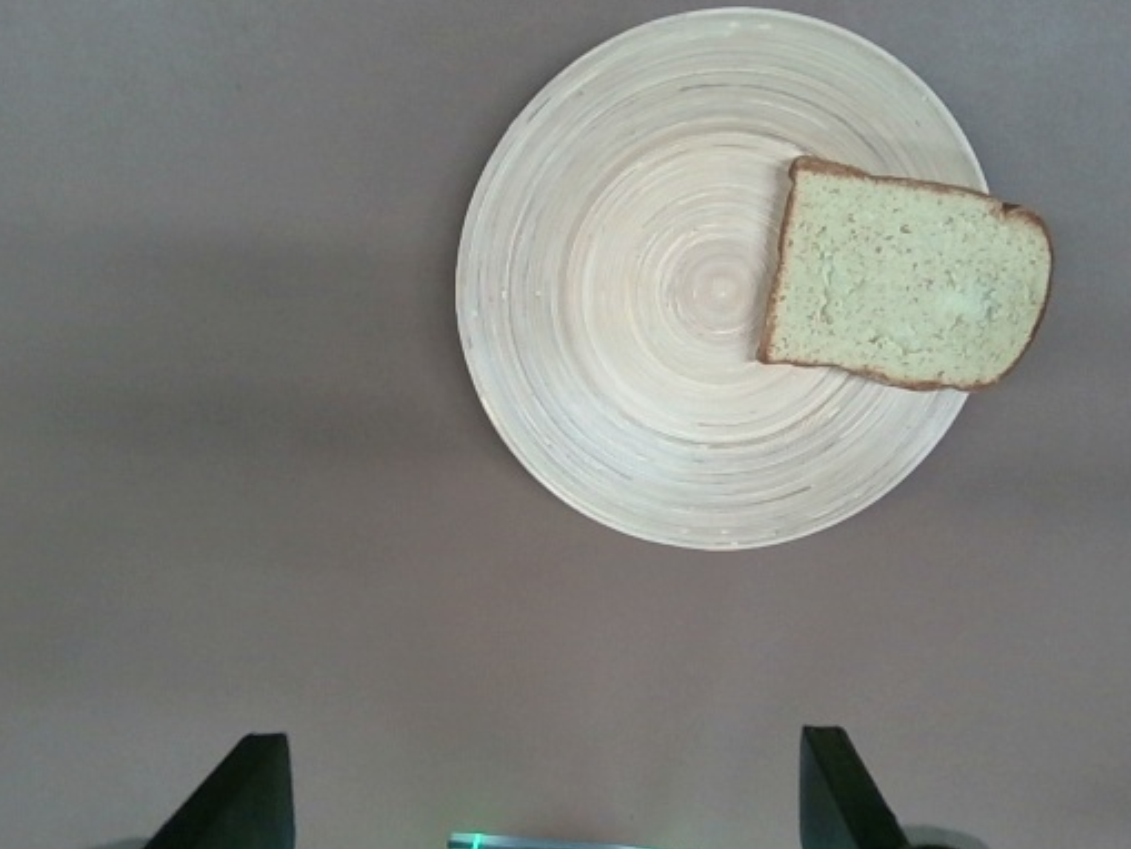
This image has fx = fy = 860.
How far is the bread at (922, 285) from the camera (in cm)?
44.4
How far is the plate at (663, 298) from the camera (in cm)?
47.8
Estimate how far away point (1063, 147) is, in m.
0.482
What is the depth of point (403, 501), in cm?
56.3
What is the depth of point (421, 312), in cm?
52.2
